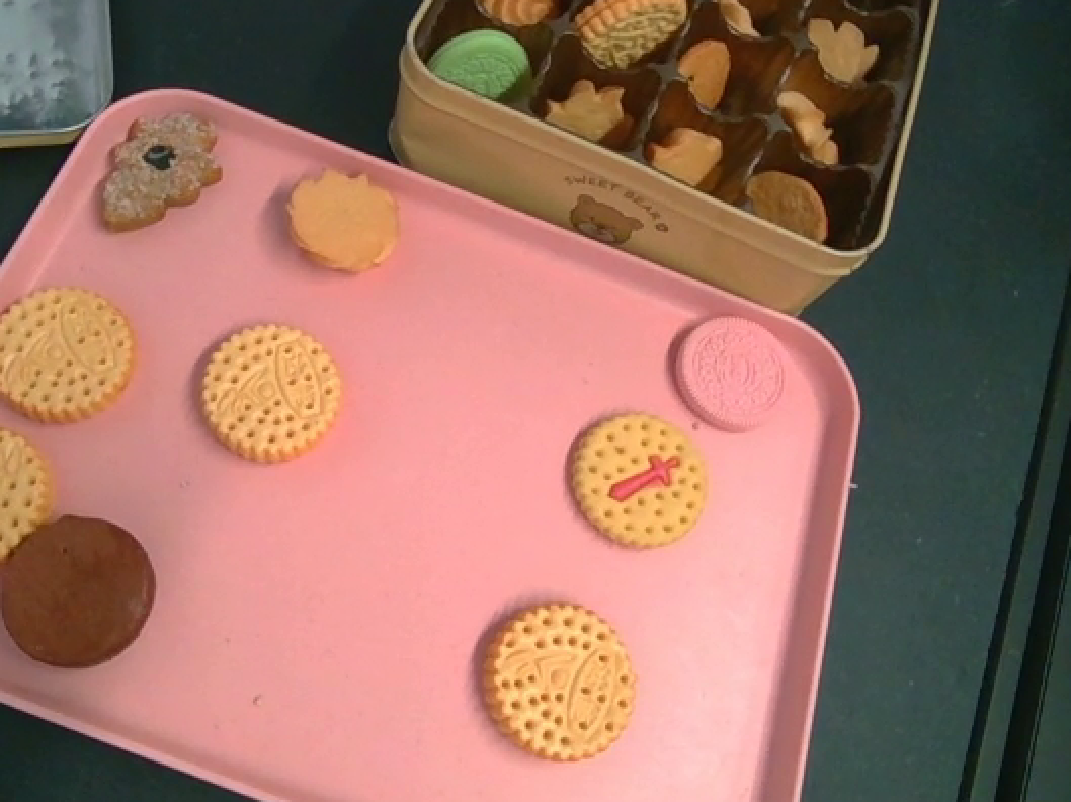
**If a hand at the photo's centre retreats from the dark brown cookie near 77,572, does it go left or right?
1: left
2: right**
2

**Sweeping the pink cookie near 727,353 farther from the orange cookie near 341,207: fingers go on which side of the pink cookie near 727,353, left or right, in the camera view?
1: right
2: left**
2

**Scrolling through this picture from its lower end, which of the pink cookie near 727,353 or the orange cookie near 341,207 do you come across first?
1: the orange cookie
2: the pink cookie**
2

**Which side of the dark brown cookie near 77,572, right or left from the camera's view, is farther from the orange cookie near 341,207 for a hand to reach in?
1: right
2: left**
2

